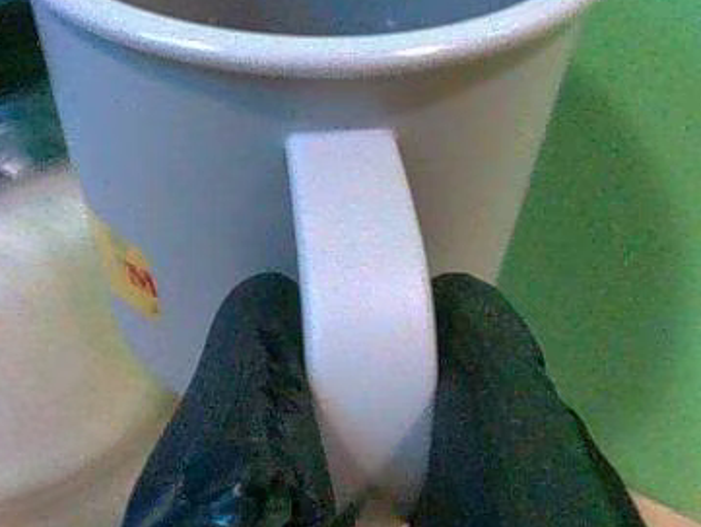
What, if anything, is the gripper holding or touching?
The gripper's dark fingers are positioned around the handle of a pale mug.

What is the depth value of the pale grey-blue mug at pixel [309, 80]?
3.1 inches

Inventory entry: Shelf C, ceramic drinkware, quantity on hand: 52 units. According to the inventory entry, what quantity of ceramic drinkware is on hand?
The quantity on hand is 52 units.

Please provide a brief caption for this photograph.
Robotic gripper at work, close-up view

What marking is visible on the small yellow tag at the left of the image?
Red lettering

